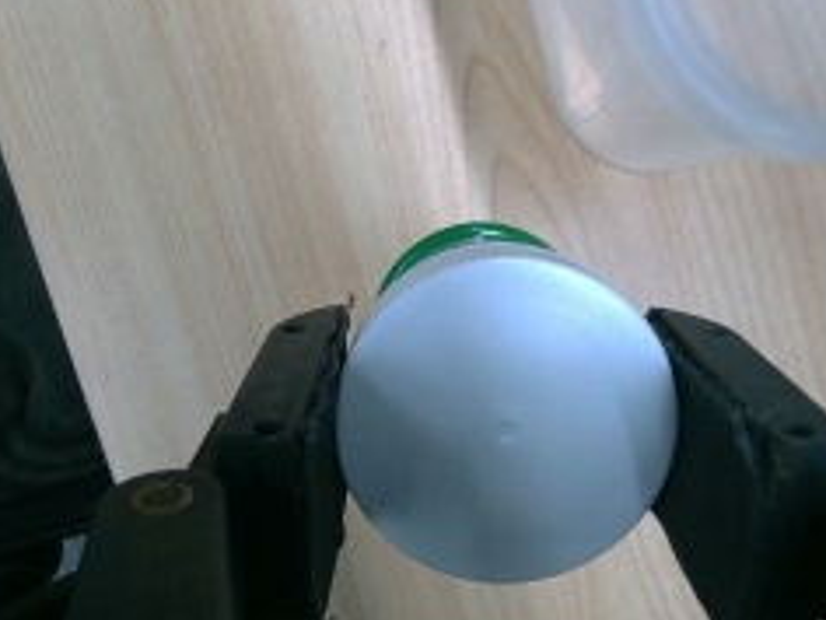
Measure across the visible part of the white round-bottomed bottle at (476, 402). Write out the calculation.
Actual size ≈ 3.8 cm
Edge pixels: (358, 339), (655, 497)
Size in the image = √((655 - 358)² + (497 - 339)²) = 336 px
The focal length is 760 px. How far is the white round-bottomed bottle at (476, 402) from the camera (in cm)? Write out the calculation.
Distance = focal length × actual size / size in the image = 760 × 3.8 / 336 = 8.6 cm
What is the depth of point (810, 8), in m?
0.21
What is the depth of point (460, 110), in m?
0.21
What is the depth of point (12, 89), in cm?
20.9
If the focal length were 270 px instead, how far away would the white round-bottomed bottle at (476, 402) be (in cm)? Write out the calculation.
Distance = focal length × actual size / size in the image = 270 × 3.8 / 336 = 3.1 cm
